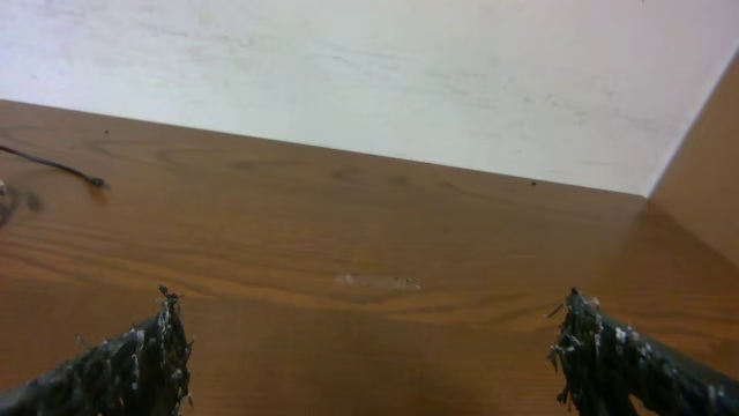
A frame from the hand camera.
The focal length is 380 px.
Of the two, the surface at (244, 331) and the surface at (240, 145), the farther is the surface at (240, 145).
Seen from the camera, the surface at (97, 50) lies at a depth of 528 millimeters.
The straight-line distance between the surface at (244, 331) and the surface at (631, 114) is 638 millimeters.
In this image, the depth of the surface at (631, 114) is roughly 585 millimeters.
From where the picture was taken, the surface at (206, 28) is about 515 millimeters away.
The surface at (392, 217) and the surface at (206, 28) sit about 367 millimeters from each other.
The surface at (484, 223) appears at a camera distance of 485 millimeters.
